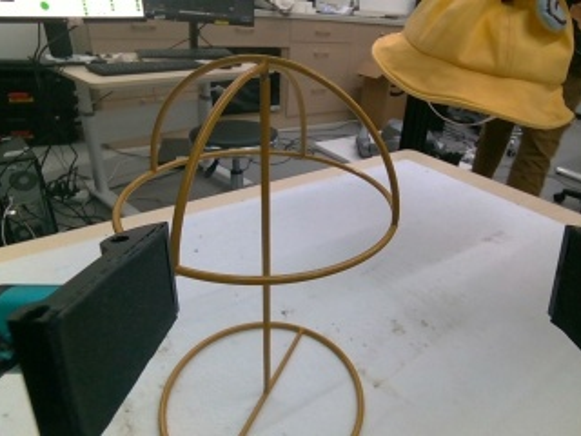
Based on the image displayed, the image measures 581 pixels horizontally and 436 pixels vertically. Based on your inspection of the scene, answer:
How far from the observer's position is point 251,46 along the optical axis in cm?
272.4

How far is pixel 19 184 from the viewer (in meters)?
1.568

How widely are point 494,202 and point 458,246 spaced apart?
19.4cm

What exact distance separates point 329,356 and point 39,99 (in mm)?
2760

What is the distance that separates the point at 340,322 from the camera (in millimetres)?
399

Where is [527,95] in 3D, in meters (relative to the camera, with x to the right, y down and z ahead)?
(0.228, -0.118, 0.360)

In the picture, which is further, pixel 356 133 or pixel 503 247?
pixel 356 133

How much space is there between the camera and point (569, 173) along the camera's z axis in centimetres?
257.8

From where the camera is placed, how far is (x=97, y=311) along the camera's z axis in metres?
0.065

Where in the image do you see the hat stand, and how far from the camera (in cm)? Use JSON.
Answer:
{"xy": [265, 227], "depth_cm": 24.6}

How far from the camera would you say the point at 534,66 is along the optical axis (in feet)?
1.172

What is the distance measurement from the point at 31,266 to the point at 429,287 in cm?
45.5

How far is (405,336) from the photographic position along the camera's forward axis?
0.382 meters

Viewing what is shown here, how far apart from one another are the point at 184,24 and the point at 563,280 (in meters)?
2.728

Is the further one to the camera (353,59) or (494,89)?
(353,59)

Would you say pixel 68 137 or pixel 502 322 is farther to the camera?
pixel 68 137

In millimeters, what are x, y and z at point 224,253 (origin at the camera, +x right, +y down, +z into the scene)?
(-81, 44, 501)

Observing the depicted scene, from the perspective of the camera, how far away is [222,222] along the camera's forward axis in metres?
0.567
